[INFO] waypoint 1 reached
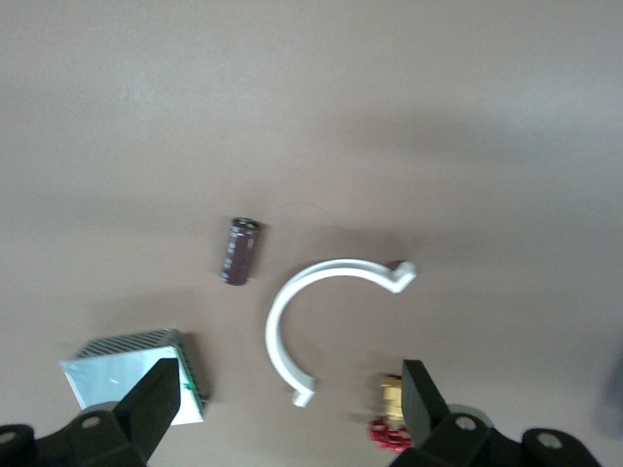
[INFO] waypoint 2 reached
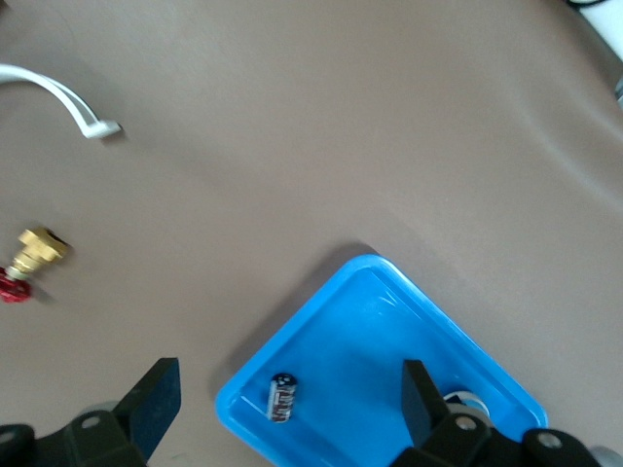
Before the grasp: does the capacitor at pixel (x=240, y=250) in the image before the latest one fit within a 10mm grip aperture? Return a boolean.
false

